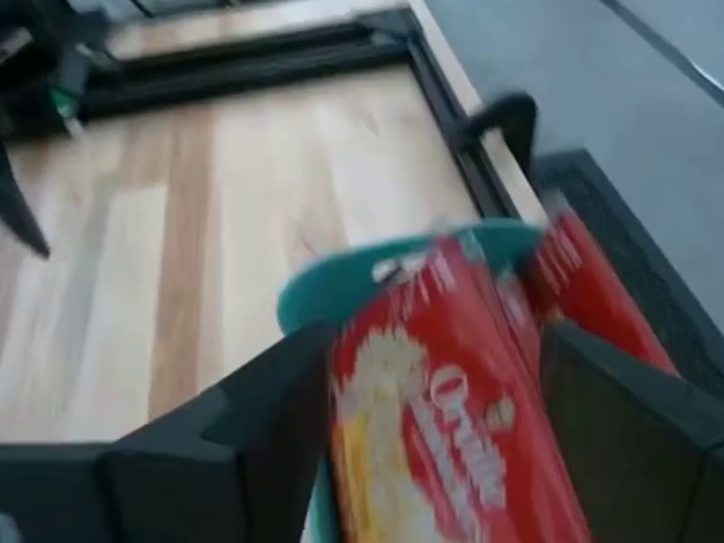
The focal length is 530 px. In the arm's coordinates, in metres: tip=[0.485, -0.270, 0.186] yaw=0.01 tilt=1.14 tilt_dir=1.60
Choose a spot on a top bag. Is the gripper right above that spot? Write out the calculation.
Top bag: pixel (448, 413)
Going straight down, the gripper lands at: (434, 519)
Error right in the image ≈ 0.006 m
Error up in the image ≈ 0.036 m
Image right, in the arm's axes = (cos(yaw), sin(yaw)) = (cos(0.01), sin(0.01)) = (1.000, 0.010)
Image up, in the arm's axes = (-sin(yaw), cos(yaw)) = (-0.010, 1.000)
Move = error right · image right + error up · image up = 0.006 · (1.000, 0.010) + 0.036 · (-0.010, 1.000) = (0.006, 0.036) m
New position = tip + move = (0.485, -0.270) + (0.006, 0.036) = (0.491, -0.234) m
Distance to move = √(0.006² + 0.036²) = 0.036 m
Lined up (within 0.02 m)? 0.036 ≥ 0.02, so no
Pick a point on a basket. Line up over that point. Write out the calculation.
Basket: pixel (334, 290)
Going straight down, the gripper lands at: (434, 519)
Error right in the image ≈ -0.043 m
Error up in the image ≈ 0.104 m
Image right, in the arm's axes = (cos(yaw), sin(yaw)) = (cos(0.01), sin(0.01)) = (1.000, 0.010)
Image up, in the arm's axes = (-sin(yaw), cos(yaw)) = (-0.010, 1.000)
Move = error right · image right + error up · image up = -0.043 · (1.000, 0.010) + 0.104 · (-0.010, 1.000) = (-0.044, 0.104) m
New position = tip + move = (0.485, -0.270) + (-0.044, 0.104) = (0.441, -0.166) m
Distance to move = √((-0.044)² + 0.104²) = 0.113 m
Already lined up (within 0.02 m)? 0.113 ≥ 0.02, so no
